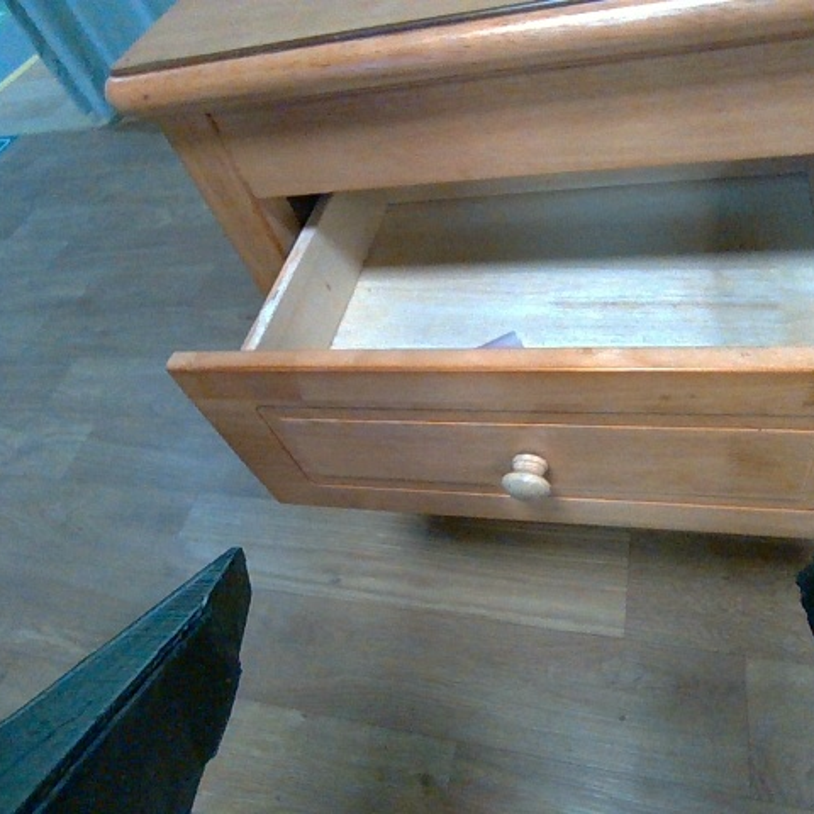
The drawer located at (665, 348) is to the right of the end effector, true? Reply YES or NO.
YES.
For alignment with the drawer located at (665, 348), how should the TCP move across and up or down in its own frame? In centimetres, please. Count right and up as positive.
[8.1, -5.0]
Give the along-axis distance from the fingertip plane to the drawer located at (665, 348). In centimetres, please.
18.9
